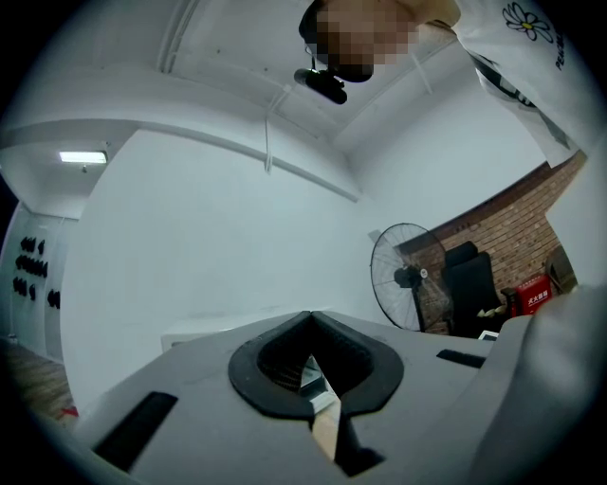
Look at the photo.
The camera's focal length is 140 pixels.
**Question:** Give the depth of pixel 338,130 relative to the camera.
**Answer:** 71.6 in

**Question:** how far away is pixel 203,160 from the camera in this shot
**Answer:** 28.1 in

**Question:** What depth would a depth sensor at the camera report for pixel 283,225?
**Answer:** 35.6 in

**Question:** Determine the distance from pixel 357,116 to pixel 203,160.
**Answer:** 79.3 in

**Question:** Length of the straight line joining pixel 283,225 and pixel 338,130?
**Answer:** 75.7 in

**Question:** How far is pixel 217,279 to pixel 434,267?
**Answer:** 71.9 in

**Question:** distance camera pixel 357,116
**Answer:** 61.8 in

